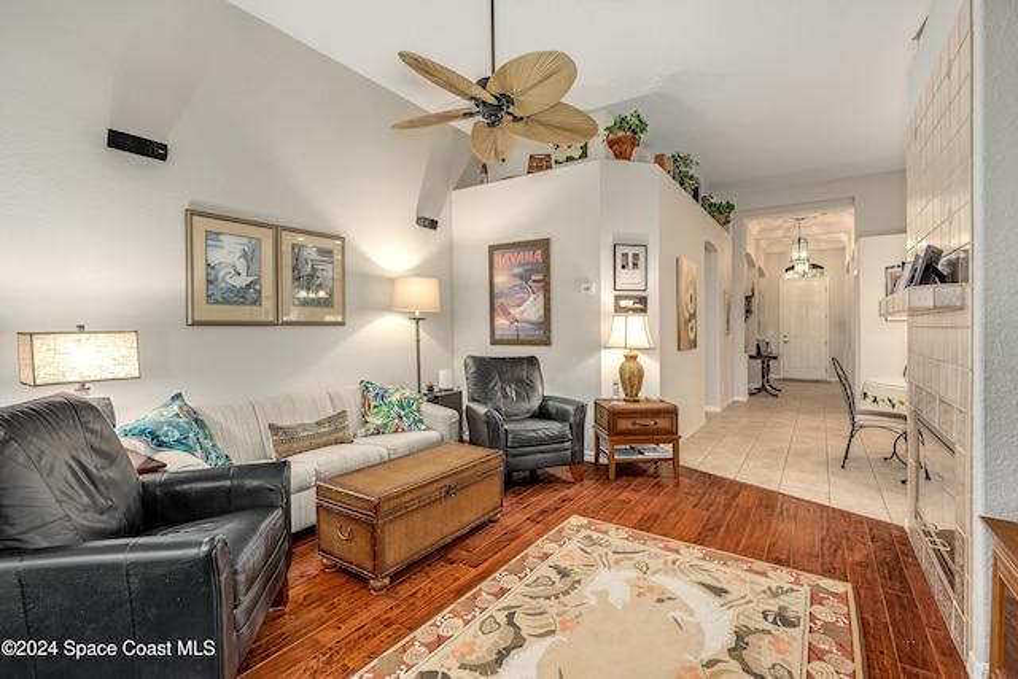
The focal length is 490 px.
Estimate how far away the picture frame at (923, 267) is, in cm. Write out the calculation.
Edges: (928, 244), (928, 284)
True size ≈ 17.3 cm
Size in the image = 284 − 244 = 40 px
Depth = focal length × true size / size in the image = 490 × 17.3 / 40 = 211.9 cm
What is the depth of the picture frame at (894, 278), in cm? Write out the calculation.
Edges: (900, 261), (889, 295)
True size ≈ 27.9 cm
Size in the image = √((900 − 889)² + (295 − 261)²) = 36 px
Depth = focal length × true size / size in the image = 490 × 27.9 / 36 = 379.8 cm
